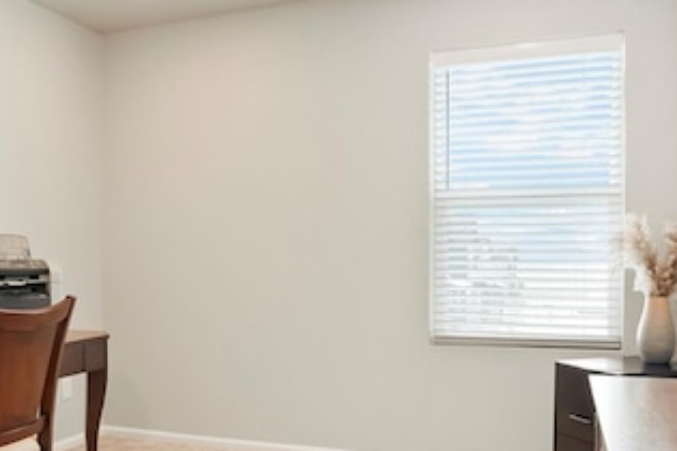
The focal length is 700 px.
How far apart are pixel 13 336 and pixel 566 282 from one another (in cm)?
245

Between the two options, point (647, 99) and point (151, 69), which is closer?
point (647, 99)

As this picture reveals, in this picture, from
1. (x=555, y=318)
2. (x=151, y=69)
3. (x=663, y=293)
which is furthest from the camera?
(x=151, y=69)

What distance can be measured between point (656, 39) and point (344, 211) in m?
1.64

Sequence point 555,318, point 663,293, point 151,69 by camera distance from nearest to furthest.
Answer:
1. point 663,293
2. point 555,318
3. point 151,69

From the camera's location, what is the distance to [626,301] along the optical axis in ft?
10.8

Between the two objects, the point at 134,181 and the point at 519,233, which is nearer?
the point at 519,233

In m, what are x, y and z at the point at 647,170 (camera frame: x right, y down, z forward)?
(1.39, -0.24, 3.28)

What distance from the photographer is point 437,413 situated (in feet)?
11.6

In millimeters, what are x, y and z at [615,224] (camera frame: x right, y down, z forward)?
(1276, 0, 3343)

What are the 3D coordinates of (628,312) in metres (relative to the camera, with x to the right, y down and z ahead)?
(1.32, 0.40, 3.30)

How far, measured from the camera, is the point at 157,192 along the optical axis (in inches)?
161

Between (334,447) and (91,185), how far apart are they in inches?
81.7

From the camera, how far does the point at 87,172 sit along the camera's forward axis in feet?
13.3

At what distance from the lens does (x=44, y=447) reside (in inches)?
100

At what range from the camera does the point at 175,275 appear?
4031 mm

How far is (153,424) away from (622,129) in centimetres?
296

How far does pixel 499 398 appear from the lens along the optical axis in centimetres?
345

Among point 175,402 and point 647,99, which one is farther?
point 175,402

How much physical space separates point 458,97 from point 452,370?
4.48ft

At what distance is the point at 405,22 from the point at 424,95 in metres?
0.39

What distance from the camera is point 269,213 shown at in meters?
3.84

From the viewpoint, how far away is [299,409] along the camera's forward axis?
375 cm
